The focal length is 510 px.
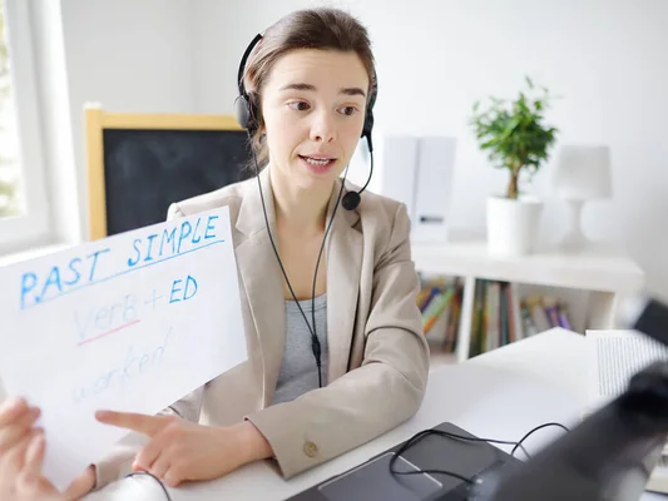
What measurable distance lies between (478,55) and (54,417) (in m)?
1.70

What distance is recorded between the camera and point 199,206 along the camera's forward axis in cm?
90

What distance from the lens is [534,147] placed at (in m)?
1.45

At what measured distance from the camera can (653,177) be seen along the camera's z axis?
5.40 ft

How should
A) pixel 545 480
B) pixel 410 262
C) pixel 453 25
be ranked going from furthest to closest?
pixel 453 25 → pixel 410 262 → pixel 545 480

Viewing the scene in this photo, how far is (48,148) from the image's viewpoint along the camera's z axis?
1.63m

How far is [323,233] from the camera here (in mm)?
975

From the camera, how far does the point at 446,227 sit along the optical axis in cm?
164

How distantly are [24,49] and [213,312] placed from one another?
4.48 feet

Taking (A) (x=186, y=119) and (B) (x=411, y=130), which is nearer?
(A) (x=186, y=119)

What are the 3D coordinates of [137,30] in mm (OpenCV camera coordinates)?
(-696, -778, 1801)

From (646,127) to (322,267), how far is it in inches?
50.9

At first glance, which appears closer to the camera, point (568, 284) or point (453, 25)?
point (568, 284)

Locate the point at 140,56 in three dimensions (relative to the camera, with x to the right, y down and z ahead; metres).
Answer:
(-0.69, -0.70, 1.83)

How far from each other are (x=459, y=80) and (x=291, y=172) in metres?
1.16

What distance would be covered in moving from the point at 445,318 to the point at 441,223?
324mm

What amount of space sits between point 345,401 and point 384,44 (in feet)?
4.98

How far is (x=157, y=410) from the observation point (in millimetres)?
586

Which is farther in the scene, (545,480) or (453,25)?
(453,25)

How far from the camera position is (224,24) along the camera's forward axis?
2.07 metres

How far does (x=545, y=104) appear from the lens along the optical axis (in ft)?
4.99

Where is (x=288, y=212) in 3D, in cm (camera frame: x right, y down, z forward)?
(-8, -7, 95)

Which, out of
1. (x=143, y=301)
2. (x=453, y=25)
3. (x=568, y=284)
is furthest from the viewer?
(x=453, y=25)
